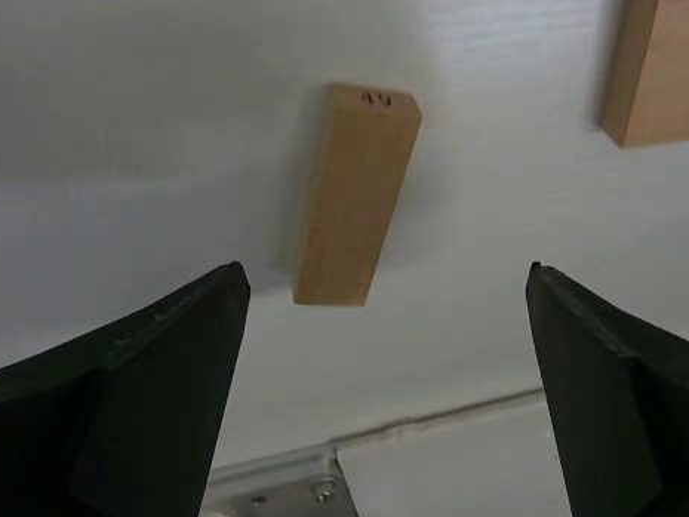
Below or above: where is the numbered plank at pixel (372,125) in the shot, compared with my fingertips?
The numbered plank at pixel (372,125) appears above the fingertips in the shot.
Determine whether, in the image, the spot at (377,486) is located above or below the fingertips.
In the image, the spot at (377,486) is below the fingertips.
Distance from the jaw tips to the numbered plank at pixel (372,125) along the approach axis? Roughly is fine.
I'd say 4 cm.
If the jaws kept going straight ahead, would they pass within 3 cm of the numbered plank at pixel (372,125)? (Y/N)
Y
